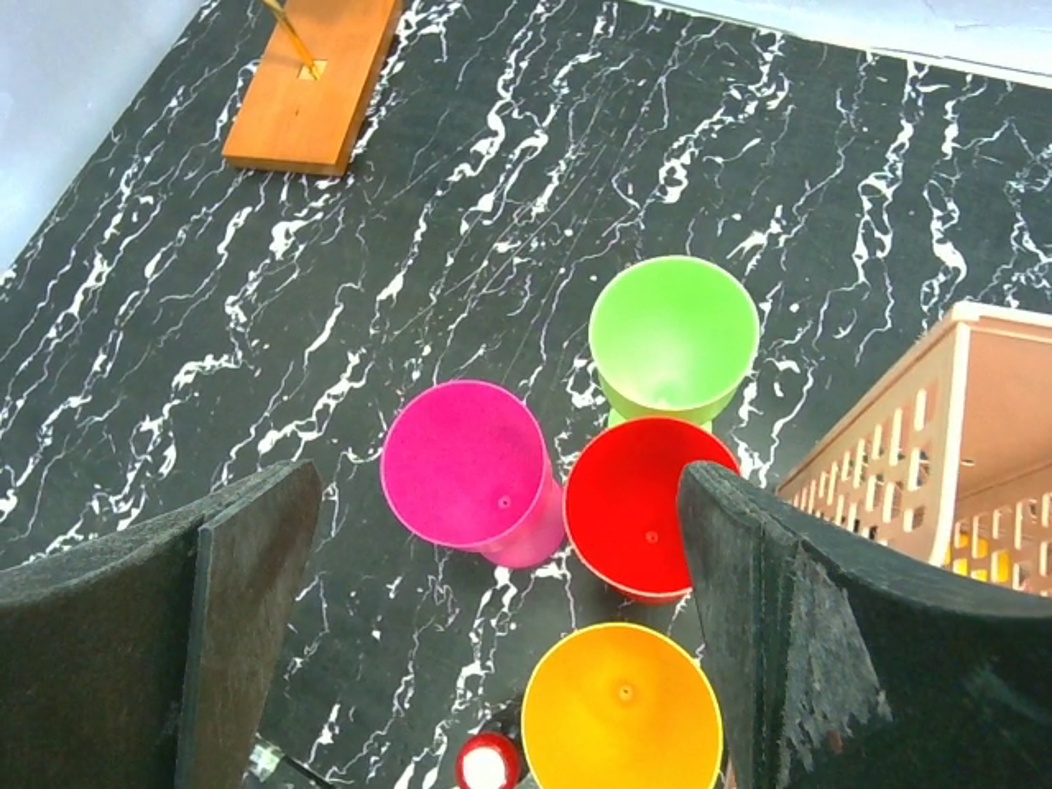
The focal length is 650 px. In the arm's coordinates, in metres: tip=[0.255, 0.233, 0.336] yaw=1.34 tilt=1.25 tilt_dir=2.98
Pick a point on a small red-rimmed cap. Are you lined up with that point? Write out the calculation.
Small red-rimmed cap: pixel (487, 760)
Where the gripper would land if lowered vertically: (597, 587)
Gap right in the image ≈ -0.059 m
Gap up in the image ≈ -0.096 m
Image right, in the arm's axes = (cos(yaw), sin(yaw)) = (cos(1.34), sin(1.34)) = (0.229, 0.973)
Image up, in the arm's axes = (-sin(yaw), cos(yaw)) = (-0.973, 0.229)
Move = gap right · image right + gap up · image up = -0.059 · (0.229, 0.973) + (-0.096) · (-0.973, 0.229) = (0.080, -0.079) m
Target = tip + move = (0.255, 0.233) + (0.080, -0.079) = (0.335, 0.154) m
Length of the move = √(0.080² + (-0.079)²) = 0.112 m
Lined up (within 0.02 m)? 0.112 ≥ 0.02, so no
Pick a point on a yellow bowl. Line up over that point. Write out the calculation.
Yellow bowl: pixel (618, 707)
Where the gripper would land if lowered vertically: (597, 587)
Gap right in the image ≈ 0.014 m
Gap up in the image ≈ -0.072 m
Image right, in the arm's axes = (cos(yaw), sin(yaw)) = (cos(1.34), sin(1.34)) = (0.229, 0.973)
Image up, in the arm's axes = (-sin(yaw), cos(yaw)) = (-0.973, 0.229)
Move = gap right · image right + gap up · image up = 0.014 · (0.229, 0.973) + (-0.072) · (-0.973, 0.229) = (0.073, -0.003) m
Target = tip + move = (0.255, 0.233) + (0.073, -0.003) = (0.328, 0.230) m
Length of the move = √(0.073² + (-0.003)²) = 0.073 m
Already lined up (within 0.02 m)? 0.073 ≥ 0.02, so no
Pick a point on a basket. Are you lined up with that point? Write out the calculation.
Basket: pixel (932, 469)
Where the gripper would land if lowered vertically: (597, 587)
Gap right in the image ≈ 0.119 m
Gap up in the image ≈ 0.009 m
Image right, in the arm's axes = (cos(yaw), sin(yaw)) = (cos(1.34), sin(1.34)) = (0.229, 0.973)
Image up, in the arm's axes = (-sin(yaw), cos(yaw)) = (-0.973, 0.229)
Move = gap right · image right + gap up · image up = 0.119 · (0.229, 0.973) + 0.009 · (-0.973, 0.229) = (0.018, 0.118) m
Target = tip + move = (0.255, 0.233) + (0.018, 0.118) = (0.273, 0.351) m
Length of the move = √(0.018² + 0.118²) = 0.119 m
Lined up (within 0.02 m)? 0.119 ≥ 0.02, so no
